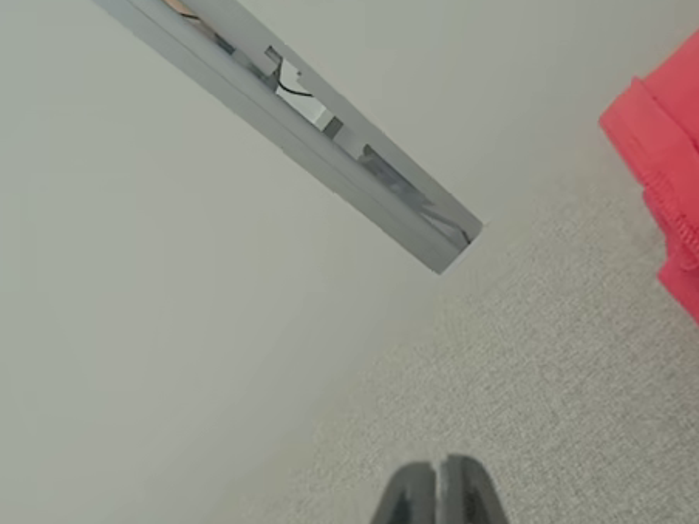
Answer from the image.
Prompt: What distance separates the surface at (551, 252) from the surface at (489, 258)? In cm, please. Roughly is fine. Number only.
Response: 6

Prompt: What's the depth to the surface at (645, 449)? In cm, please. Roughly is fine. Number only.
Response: 25

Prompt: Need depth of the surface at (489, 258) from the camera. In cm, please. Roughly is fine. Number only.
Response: 45

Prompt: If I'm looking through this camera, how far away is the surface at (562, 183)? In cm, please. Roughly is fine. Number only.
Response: 44

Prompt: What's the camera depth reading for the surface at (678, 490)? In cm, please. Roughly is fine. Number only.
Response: 22

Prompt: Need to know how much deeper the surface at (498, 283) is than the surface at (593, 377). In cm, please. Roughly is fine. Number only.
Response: 13

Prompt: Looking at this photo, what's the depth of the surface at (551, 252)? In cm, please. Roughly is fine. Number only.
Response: 40

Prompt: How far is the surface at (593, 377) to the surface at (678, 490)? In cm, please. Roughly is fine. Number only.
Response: 8

